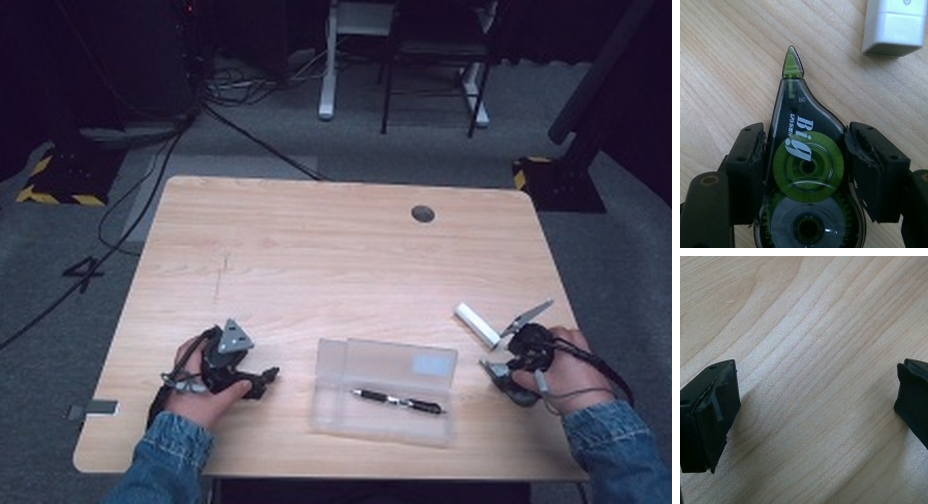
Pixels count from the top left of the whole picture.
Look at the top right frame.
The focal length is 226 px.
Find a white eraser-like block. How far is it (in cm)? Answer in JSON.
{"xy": [895, 26], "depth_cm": 8.8}
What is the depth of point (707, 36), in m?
0.108
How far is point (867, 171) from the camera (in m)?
0.073
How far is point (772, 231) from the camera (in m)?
0.082
